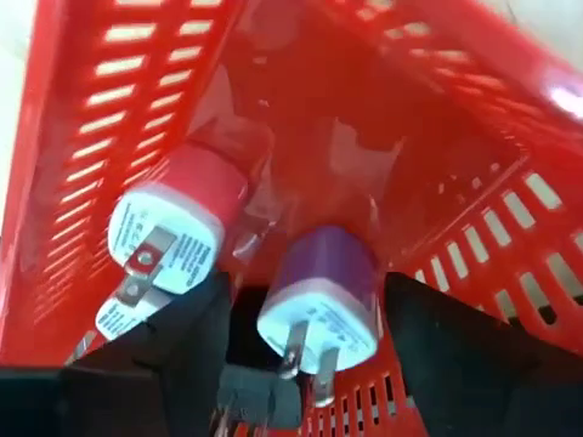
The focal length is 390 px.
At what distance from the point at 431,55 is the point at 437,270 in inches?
2.48

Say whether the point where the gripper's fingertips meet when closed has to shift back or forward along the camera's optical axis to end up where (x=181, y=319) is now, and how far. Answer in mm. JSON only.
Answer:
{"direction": "back", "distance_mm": 36}

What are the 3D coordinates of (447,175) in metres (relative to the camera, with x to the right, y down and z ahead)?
(0.043, -0.012, 0.112)

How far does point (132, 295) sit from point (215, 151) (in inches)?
1.91

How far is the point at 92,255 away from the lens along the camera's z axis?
0.123m

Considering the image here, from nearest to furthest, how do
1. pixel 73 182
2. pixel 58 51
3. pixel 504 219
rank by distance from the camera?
pixel 58 51, pixel 73 182, pixel 504 219

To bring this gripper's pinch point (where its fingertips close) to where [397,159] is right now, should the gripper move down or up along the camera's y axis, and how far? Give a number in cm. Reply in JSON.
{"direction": "up", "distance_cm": 3.6}

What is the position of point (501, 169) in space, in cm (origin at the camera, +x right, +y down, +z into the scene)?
(5.6, -1.3, 10.9)

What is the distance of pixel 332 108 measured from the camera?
10.8 centimetres

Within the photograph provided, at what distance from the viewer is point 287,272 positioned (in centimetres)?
11.7

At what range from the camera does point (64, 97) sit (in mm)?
69

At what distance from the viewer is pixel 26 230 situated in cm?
8.2

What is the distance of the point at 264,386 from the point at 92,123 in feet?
0.299

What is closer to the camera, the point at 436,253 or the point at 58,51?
the point at 58,51

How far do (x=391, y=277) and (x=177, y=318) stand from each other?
0.057m

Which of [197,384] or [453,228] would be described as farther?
[453,228]

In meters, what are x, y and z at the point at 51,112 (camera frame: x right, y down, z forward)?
(-0.043, -0.019, 0.068)

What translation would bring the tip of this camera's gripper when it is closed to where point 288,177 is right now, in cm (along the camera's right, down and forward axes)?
(-0.5, -3.2, 1.2)

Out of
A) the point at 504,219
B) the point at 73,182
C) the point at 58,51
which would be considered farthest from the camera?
the point at 504,219

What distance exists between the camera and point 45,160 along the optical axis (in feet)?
0.243

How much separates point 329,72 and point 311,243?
0.163 feet

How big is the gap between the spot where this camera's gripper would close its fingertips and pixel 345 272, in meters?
0.012

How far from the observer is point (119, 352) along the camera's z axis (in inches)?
2.41

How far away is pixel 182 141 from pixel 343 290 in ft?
0.214

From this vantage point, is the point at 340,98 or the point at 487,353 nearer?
the point at 487,353

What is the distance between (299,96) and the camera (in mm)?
108

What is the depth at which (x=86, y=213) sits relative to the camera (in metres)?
0.102
